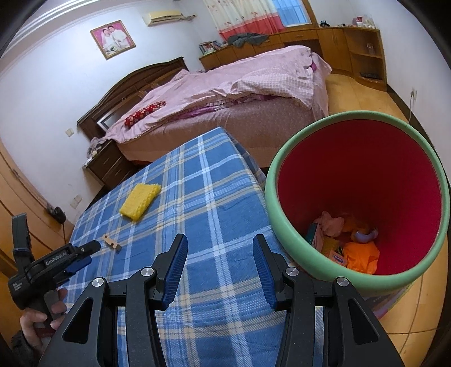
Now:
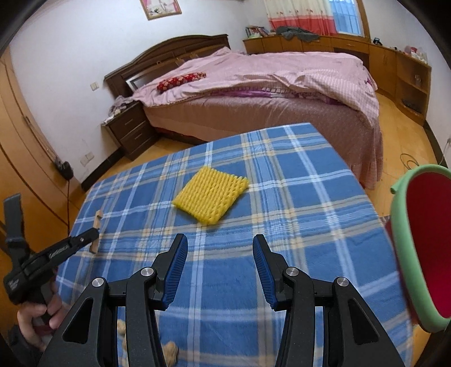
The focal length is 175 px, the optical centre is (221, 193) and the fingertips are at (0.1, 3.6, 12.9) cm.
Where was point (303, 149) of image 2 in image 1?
[205, 150]
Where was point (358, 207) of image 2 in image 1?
[235, 180]
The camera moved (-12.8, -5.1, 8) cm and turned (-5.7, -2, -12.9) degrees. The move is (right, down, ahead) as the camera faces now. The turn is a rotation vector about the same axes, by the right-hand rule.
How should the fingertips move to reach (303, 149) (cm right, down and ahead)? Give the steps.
Match in image 1: (205, 150)
Lens distortion: too large to triangulate
Estimated depth: about 25.0 cm
Right of the camera: about 13.0 cm
Down from the camera: about -7.0 cm
Offset = (right, down, depth) - fingertips = (13.0, -7.0, 25.0) - (0.1, 3.6, 12.9) = (12.9, -10.6, 12.1) cm
Between the fingers? no
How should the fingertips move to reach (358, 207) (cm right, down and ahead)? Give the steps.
Match in image 1: (235, 180)
Lens distortion: too large to triangulate
Estimated depth: about 15.8 cm
Right of the camera: about 16.2 cm
Down from the camera: about 1.7 cm
Offset = (right, down, depth) - fingertips = (16.2, 1.7, 15.8) - (0.1, 3.6, 12.9) = (16.1, -1.9, 2.9) cm
Between the fingers? no
